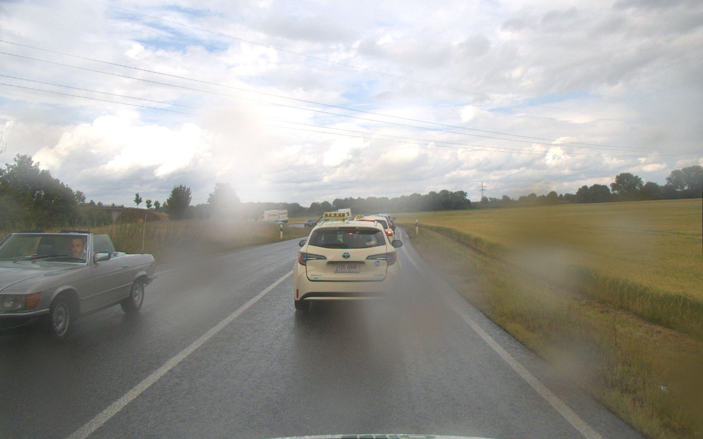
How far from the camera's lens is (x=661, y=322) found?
1197cm

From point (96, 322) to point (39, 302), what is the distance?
105cm

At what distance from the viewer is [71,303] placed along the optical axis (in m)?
7.29

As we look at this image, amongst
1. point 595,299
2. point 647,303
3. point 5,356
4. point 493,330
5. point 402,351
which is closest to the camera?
point 5,356

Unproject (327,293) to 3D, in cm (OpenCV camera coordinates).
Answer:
(-44, 108, 866)

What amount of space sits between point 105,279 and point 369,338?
3694mm

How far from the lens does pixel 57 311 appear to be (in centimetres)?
697

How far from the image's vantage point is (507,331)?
8.05m

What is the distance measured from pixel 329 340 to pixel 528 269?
1608 cm

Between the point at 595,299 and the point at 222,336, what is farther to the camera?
the point at 595,299

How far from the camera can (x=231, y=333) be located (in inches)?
307

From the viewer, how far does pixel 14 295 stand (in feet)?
23.3

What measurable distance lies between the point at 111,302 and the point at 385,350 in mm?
3965

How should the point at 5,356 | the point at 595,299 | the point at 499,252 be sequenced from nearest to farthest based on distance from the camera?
the point at 5,356 → the point at 595,299 → the point at 499,252

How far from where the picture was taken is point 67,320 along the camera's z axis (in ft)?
24.6

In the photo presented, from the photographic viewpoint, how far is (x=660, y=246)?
91.3 ft

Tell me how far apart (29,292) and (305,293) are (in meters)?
3.57

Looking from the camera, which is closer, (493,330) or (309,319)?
(493,330)

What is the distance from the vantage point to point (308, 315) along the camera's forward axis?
360 inches

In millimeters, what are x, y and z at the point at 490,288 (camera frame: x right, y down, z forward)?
(2760, 1437, 12208)

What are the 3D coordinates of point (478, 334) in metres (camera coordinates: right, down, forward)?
(1.61, 1.49, 7.82)

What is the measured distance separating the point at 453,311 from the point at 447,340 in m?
2.33

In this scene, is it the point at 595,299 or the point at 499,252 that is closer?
the point at 595,299
